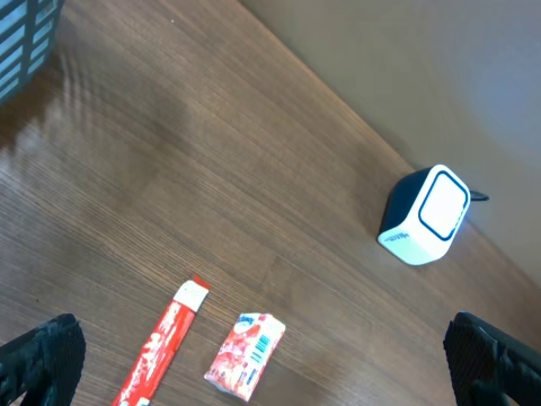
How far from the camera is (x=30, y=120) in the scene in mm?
327

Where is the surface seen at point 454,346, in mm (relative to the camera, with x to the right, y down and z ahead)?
(46, 36, 92)

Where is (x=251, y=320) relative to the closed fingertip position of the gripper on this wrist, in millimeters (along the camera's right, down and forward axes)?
(-16, 81, 261)

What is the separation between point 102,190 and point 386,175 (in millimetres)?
414

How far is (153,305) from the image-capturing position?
1.119 ft

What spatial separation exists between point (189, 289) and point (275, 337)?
0.096m

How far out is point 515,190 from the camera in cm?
58.0

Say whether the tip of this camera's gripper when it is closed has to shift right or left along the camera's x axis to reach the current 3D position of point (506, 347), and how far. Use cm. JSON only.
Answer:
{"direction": "right", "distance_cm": 5.0}

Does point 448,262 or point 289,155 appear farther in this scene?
point 448,262

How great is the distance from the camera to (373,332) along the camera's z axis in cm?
47.8

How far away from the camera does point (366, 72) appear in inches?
20.68

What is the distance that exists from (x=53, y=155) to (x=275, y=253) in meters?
0.249

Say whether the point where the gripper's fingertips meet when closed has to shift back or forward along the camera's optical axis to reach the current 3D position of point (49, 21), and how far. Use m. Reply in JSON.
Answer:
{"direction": "forward", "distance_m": 0.162}

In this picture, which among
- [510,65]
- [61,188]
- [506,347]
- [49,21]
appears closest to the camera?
[506,347]

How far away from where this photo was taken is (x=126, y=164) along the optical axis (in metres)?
0.363

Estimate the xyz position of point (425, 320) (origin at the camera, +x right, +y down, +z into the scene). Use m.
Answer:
(0.228, 0.173, 0.537)

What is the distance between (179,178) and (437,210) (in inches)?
13.58

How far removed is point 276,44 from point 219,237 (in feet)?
0.987

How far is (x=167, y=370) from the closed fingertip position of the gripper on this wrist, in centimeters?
28.1

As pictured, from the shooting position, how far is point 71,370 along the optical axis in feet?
0.293

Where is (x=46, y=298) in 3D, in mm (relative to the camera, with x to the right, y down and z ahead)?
(-185, 79, 298)

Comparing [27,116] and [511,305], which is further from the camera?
[511,305]

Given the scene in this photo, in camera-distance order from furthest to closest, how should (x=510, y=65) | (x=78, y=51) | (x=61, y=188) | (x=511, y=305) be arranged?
(x=511, y=305) → (x=510, y=65) → (x=78, y=51) → (x=61, y=188)

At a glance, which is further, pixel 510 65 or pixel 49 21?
pixel 510 65

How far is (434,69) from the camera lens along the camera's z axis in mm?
483

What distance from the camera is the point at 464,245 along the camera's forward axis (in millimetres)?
643

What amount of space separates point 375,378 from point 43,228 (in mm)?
411
